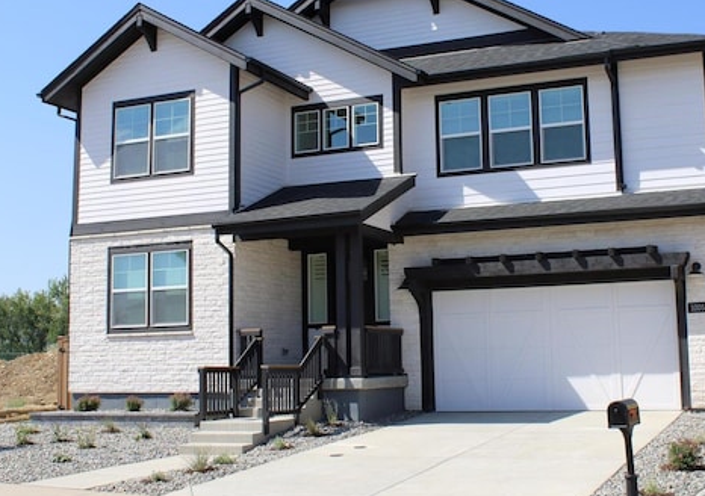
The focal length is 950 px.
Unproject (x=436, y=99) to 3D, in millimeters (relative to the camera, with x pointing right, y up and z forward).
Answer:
(1743, 3094, 19639)

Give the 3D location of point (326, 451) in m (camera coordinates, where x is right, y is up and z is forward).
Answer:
(-0.40, -3.06, 14.35)

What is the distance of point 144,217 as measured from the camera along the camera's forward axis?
784 inches

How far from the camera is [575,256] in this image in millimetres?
17563

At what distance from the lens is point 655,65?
17.9 metres

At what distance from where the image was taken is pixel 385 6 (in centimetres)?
2205

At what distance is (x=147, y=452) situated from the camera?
1526 cm

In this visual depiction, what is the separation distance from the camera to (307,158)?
20.6 metres

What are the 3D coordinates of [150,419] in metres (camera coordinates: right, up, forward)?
(-3.78, -3.22, 18.03)

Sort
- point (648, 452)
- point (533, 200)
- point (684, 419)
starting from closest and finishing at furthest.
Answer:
point (648, 452)
point (684, 419)
point (533, 200)

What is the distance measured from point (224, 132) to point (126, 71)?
118 inches

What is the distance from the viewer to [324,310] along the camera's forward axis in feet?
67.7

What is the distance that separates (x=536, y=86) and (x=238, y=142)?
6.07 meters

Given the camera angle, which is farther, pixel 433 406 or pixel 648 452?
pixel 433 406

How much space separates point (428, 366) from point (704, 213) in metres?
6.06

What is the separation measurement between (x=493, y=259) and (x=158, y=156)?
7306 mm

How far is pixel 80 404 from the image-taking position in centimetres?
1944

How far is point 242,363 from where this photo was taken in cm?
1699

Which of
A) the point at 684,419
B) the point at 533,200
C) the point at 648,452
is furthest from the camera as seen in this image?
the point at 533,200

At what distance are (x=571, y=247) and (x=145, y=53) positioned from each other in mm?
9828

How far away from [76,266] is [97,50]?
15.1ft

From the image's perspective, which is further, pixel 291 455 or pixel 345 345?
pixel 345 345

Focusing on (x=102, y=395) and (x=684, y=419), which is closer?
(x=684, y=419)
